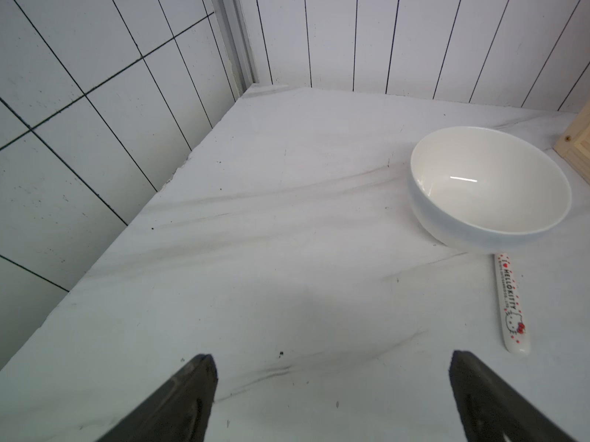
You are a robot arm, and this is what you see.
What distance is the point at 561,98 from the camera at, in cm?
Roughly 31.3 cm from the viewpoint.
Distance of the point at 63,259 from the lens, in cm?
I'd say 27.0 cm.
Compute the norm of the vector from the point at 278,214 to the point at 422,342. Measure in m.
0.168 m
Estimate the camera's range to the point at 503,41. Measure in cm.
I'd say 29.5 cm.
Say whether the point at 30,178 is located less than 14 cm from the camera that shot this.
No.
